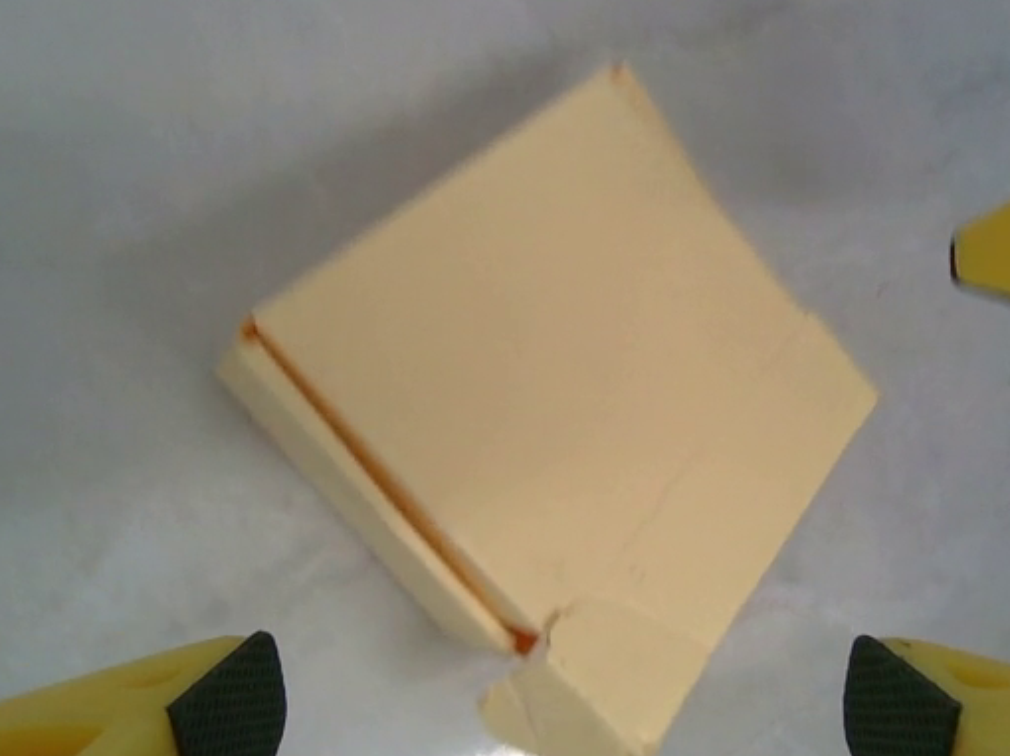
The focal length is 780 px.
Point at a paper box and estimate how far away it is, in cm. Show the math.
Pixel: (553, 386)
Edges: (410, 204), (730, 622)
Span in pixels = √((730 − 410)² + (622 − 204)²) = 526 px
Actual span ≈ 14.1 cm
Distance from the camera = focal length × actual span ÷ span in pixels = 780 × 14.1 ÷ 526 = 20.9 cm
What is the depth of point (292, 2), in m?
0.236
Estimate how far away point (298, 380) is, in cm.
17.7
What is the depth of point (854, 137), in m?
0.380
